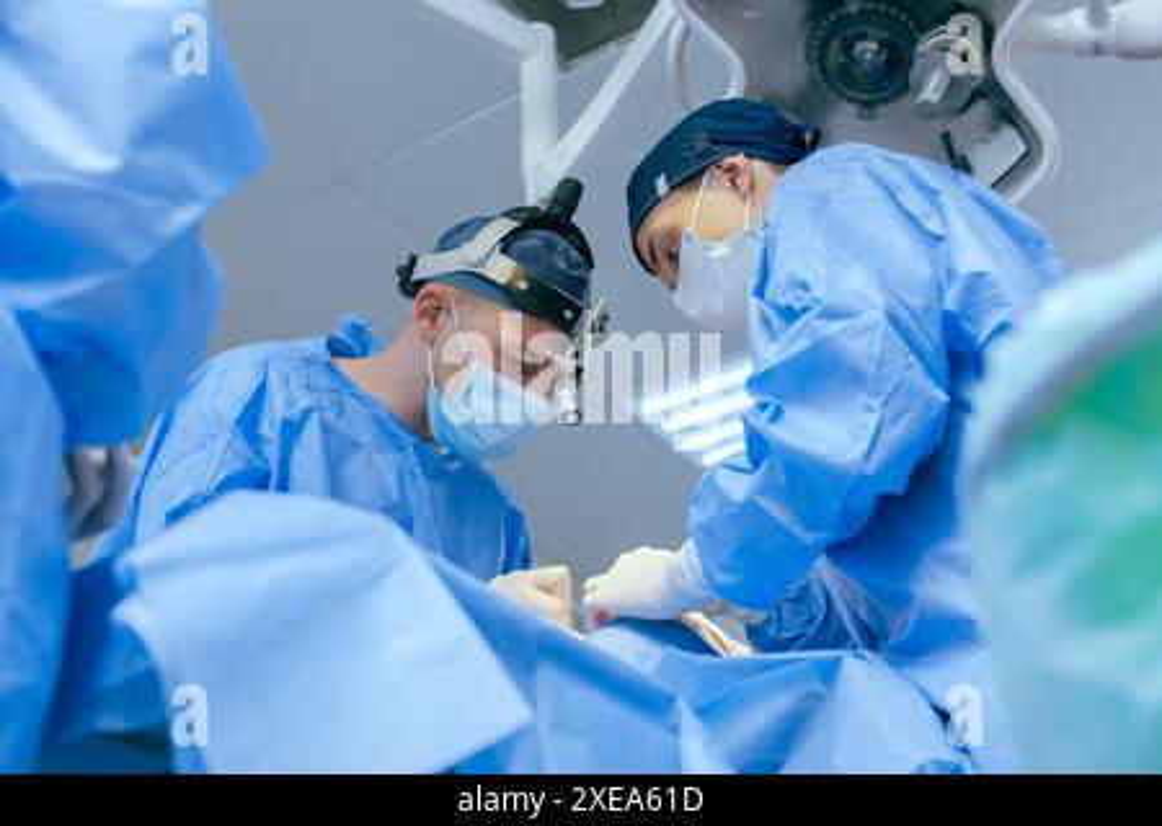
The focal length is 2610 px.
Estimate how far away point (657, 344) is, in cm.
469.2
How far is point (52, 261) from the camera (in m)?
2.339
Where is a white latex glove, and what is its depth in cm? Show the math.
Position in the image: (649, 587)
Endpoints: (587, 597), (701, 576)
Size in pixels = √((701 − 587)² + (597 − 576)²) = 116 px
Physical size ≈ 13.9 cm
Depth = focal length × physical size ÷ size in pixels = 2610 × 13.9 ÷ 116 = 312.8 cm
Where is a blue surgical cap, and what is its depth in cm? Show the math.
Position in the image: (711, 148)
Endpoints: (626, 192), (812, 127)
Size in pixels = √((812 − 626)² + (192 − 127)²) = 197 px
Physical size ≈ 26.3 cm
Depth = focal length × physical size ÷ size in pixels = 2610 × 26.3 ÷ 197 = 348.4 cm
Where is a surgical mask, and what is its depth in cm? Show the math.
Position in the image: (719, 274)
Endpoints: (708, 171), (713, 329)
Size in pixels = √((713 − 708)² + (329 − 171)²) = 158 px
Physical size ≈ 20.6 cm
Depth = focal length × physical size ÷ size in pixels = 2610 × 20.6 ÷ 158 = 340.3 cm
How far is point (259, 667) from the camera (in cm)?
217.6
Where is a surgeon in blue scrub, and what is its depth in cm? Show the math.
Position in the image: (835, 391)
Endpoints: (804, 127), (985, 767)
Size in pixels = √((985 − 804)² + (767 − 127)²) = 665 px
Physical size ≈ 76.2 cm
Depth = focal length × physical size ÷ size in pixels = 2610 × 76.2 ÷ 665 = 299.1 cm
